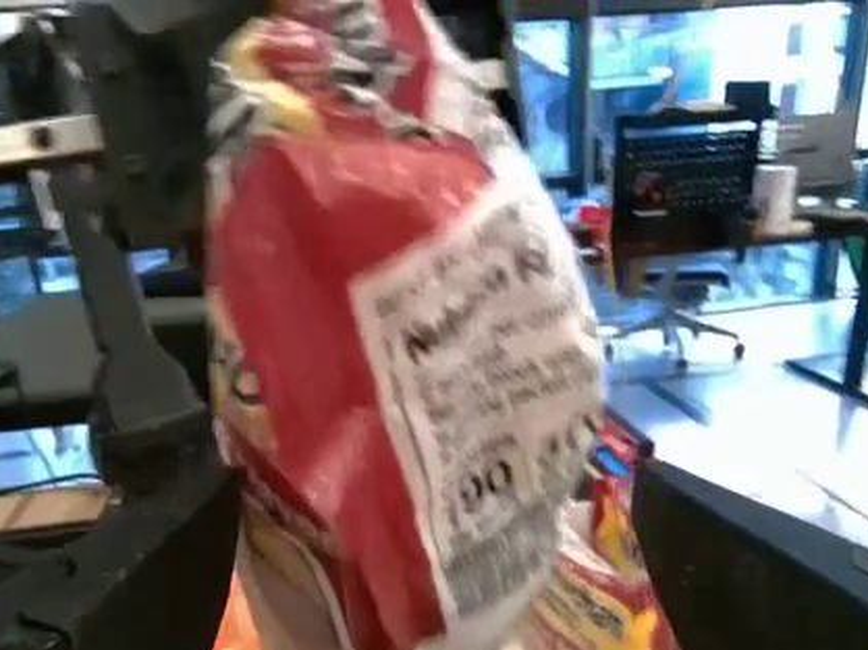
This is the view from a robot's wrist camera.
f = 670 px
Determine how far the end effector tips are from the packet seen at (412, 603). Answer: roughly 23 mm
